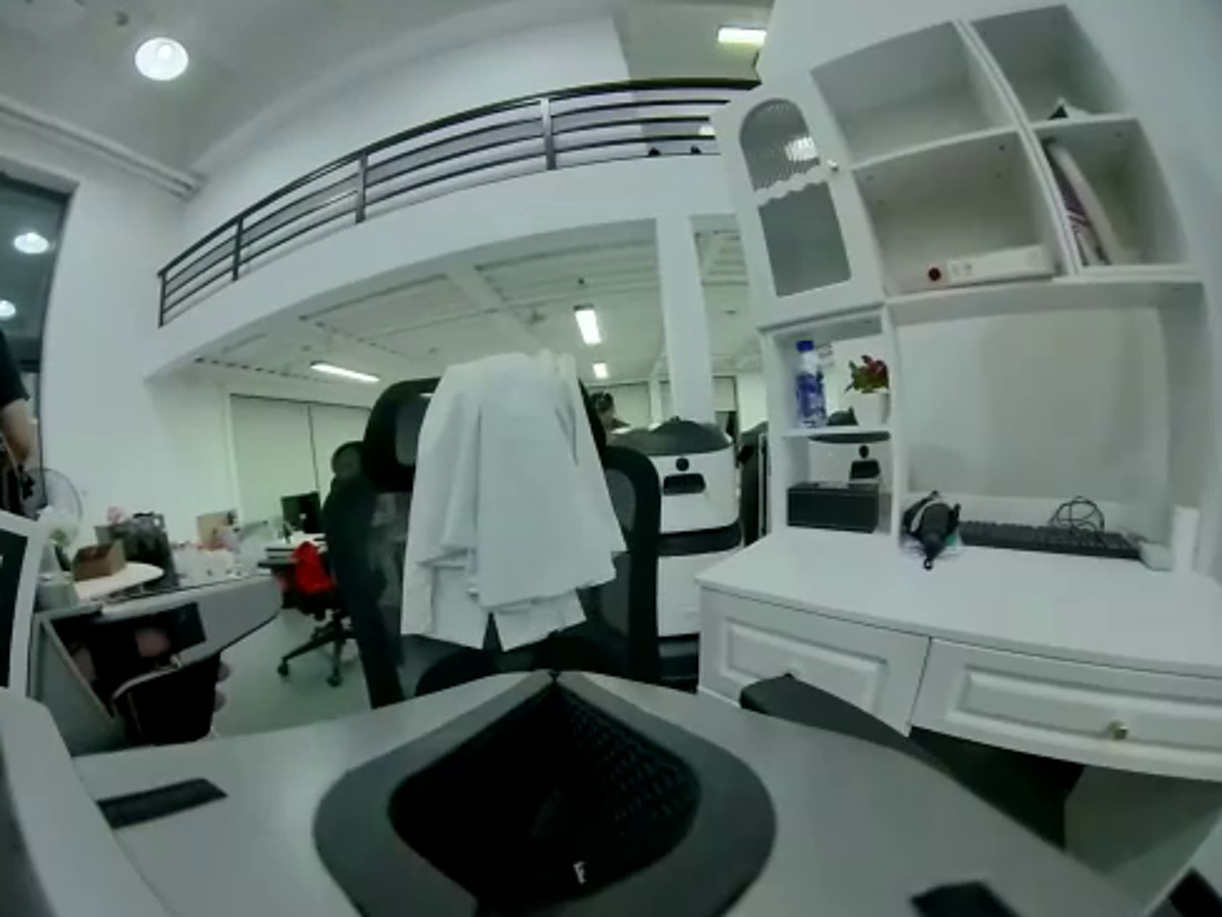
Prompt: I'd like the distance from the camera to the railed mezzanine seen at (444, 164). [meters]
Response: Depth: 2.264 m.

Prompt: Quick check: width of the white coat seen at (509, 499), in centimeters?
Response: Around 27.0 cm across.

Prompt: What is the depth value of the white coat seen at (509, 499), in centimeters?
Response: Estimated at 47.9 cm.

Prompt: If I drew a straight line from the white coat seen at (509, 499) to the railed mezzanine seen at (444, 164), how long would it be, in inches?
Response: My estimate is 123.8 in.

